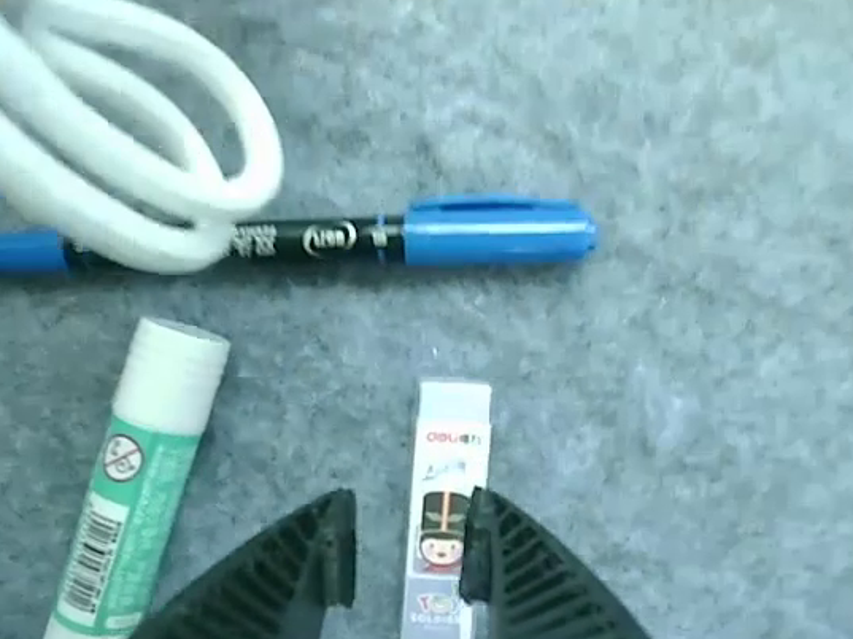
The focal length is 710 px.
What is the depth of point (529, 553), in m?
0.11
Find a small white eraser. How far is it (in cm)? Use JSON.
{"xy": [443, 474], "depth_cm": 15.0}
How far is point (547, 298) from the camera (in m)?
0.16
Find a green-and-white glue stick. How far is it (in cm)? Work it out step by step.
Pixel: (135, 496)
Edges: (87, 491), (173, 519)
Apparent size = √((173 − 87)² + (519 − 491)²) = 90 px
Real size ≈ 1.9 cm
Depth = focal length × real size ÷ apparent size = 710 × 1.9 ÷ 90 = 15.0 cm
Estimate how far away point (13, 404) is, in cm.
17.0
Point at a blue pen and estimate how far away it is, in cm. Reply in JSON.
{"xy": [342, 240], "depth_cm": 15.3}
